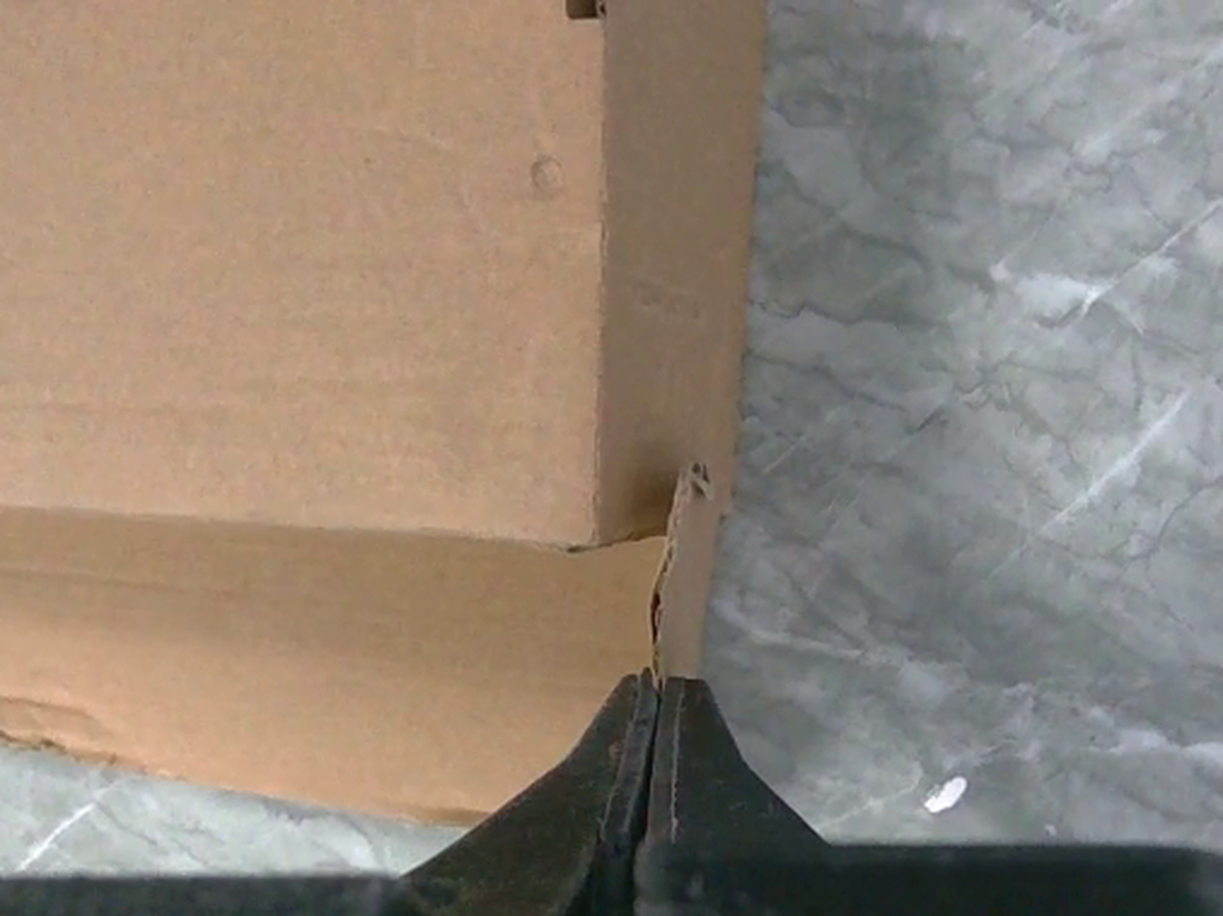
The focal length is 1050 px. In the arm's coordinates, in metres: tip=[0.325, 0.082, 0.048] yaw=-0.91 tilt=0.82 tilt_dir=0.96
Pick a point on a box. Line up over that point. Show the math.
Box: pixel (209, 305)
Where the gripper would land: (744, 657)
Error right in the image ~ -0.054 m
Error up in the image ~ 0.055 m
Image right, in the arm's axes = (cos(yaw), sin(yaw)) = (cos(-0.91), sin(-0.91)) = (0.614, -0.790)
Image up, in the arm's axes = (-sin(yaw), cos(yaw)) = (0.790, 0.614)
Move = error right * image right + error up * image up = -0.054 * (0.614, -0.790) + 0.055 * (0.790, 0.614) = (0.010, 0.076) m
Target = tip + move = (0.325, 0.082) + (0.010, 0.076) = (0.335, 0.158) m
Distance to move = sqrt(0.010**2 + 0.076**2) = 0.077 m
Lined up already (within 0.02 m)? 0.077 >= 0.02, so no
